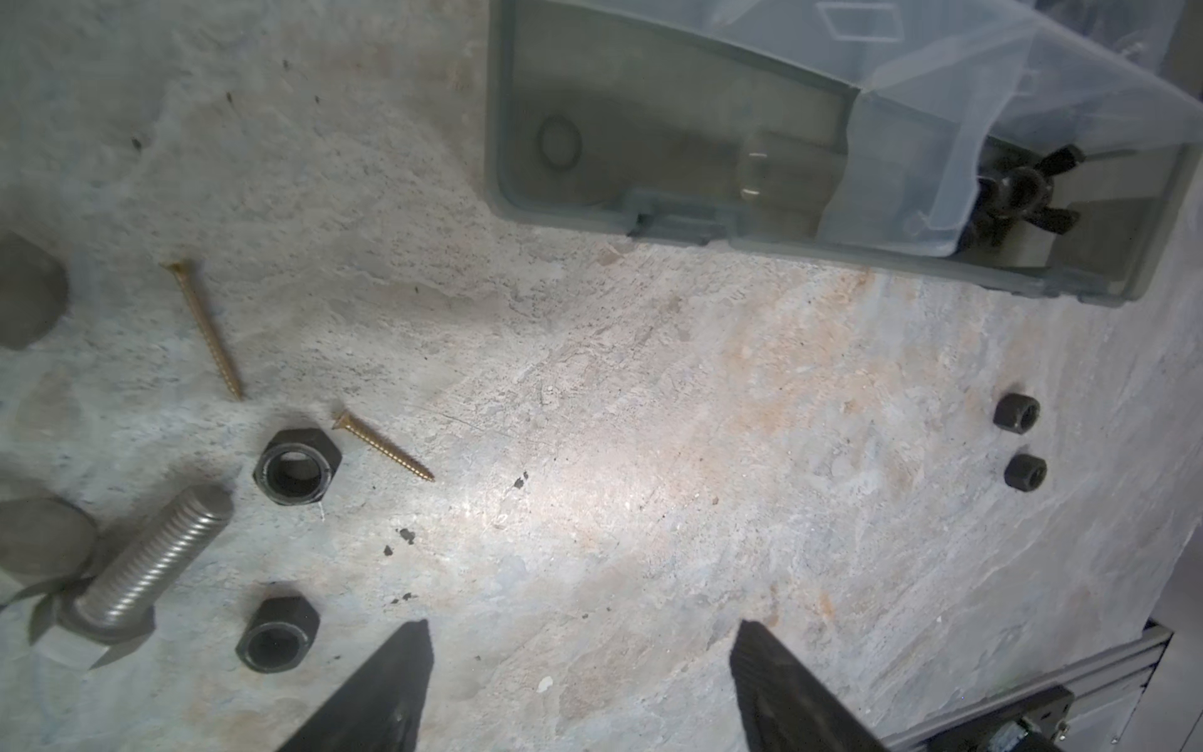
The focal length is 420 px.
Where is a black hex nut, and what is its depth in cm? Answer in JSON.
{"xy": [282, 630], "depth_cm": 14.5}
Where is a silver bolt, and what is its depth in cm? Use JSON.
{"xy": [131, 583], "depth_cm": 12.2}
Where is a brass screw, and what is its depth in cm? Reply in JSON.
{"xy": [177, 267], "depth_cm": 11.6}
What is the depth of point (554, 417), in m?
0.169
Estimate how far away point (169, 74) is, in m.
0.108
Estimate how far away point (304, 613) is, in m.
0.151
